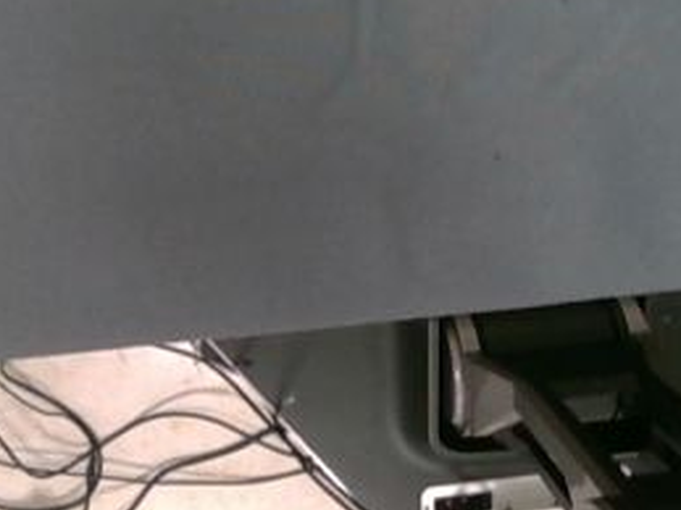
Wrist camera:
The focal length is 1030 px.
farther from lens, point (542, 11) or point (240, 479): point (240, 479)
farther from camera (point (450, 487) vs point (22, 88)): point (450, 487)
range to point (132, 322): 25.6 cm
